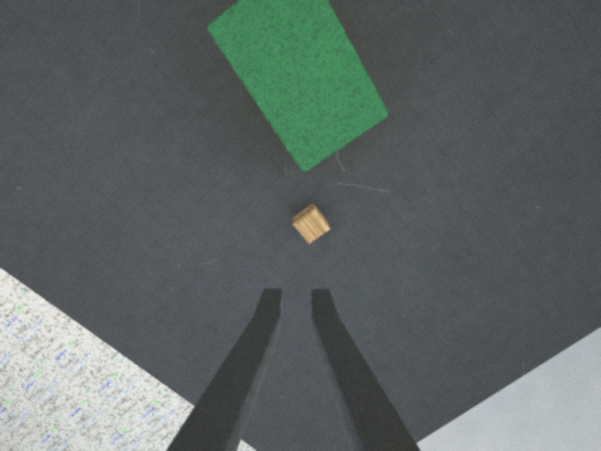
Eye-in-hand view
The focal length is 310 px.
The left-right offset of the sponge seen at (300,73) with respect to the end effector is 0.2 centimetres right.
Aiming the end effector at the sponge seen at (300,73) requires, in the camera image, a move up.
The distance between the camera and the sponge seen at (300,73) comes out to 16.5 centimetres.
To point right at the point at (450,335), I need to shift 12.9 centimetres right and 9.2 centimetres down.
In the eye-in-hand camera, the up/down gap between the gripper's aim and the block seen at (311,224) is 1.5 centimetres up.
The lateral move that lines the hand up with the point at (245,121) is 3.4 centimetres left.
